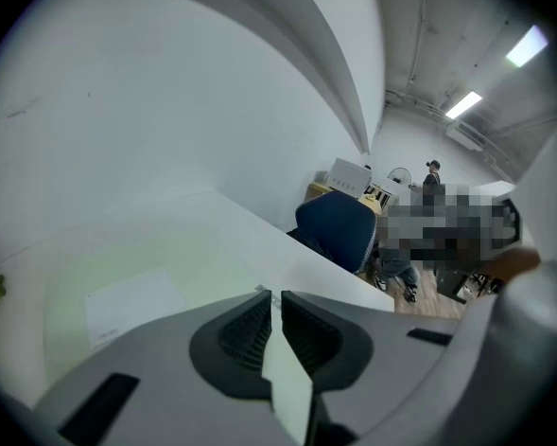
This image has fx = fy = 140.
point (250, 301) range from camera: 8.8 centimeters
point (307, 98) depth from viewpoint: 62.2 centimeters
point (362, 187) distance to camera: 101.5 centimeters
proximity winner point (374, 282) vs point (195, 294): Point (195, 294)
